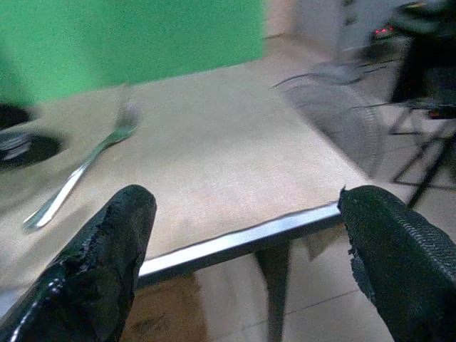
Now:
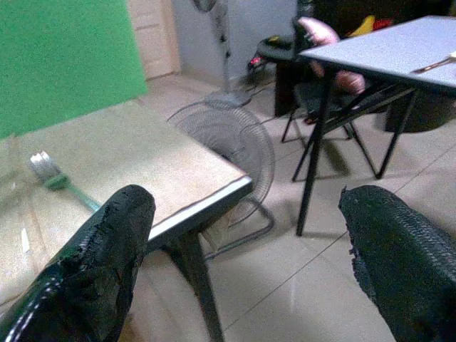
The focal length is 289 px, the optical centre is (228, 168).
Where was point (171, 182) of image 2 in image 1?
[277, 174]
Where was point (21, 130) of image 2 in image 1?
[135, 81]
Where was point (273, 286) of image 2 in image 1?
[344, 291]
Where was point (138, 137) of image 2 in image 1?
[246, 110]
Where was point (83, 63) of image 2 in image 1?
[204, 16]
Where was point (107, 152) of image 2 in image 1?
[212, 120]
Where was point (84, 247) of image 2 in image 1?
on the gripper
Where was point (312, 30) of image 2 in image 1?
out of view
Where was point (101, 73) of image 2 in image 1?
[220, 30]
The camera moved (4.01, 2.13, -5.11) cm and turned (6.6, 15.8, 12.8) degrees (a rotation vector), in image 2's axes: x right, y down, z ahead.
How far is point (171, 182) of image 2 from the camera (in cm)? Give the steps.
In image 1: (277, 174)
Lens distortion: small
With the camera's turn undone = (277, 174) rotated by (-6.6, -15.8, -12.8) degrees = (201, 205)
Shift in x = 201 - 171 = 30 px
Pixels from centre = 201 - 228 = -27 px
Depth = (focal length · move right - pixels from centre · move ahead) / shift = (289 · 4.01 - (-27) · (-5.11)) / 30 = (1158.89 - 137.97) / 30 = 1020.92 / 30 = 34.0 cm
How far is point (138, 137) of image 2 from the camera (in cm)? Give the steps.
In image 1: (246, 110)
Lens distortion: small
With the camera's turn undone = (246, 110) rotated by (-6.6, -15.8, -12.8) degrees = (156, 149)
Shift in x = 156 - 138 = 18 px
Pixels from centre = 156 - 228 = -72 px
Depth = (focal length · move right - pixels from centre · move ahead) / shift = (289 · 4.01 - (-72) · (-5.11)) / 18 = (1158.89 - 367.92) / 18 = 790.97 / 18 = 43.9 cm
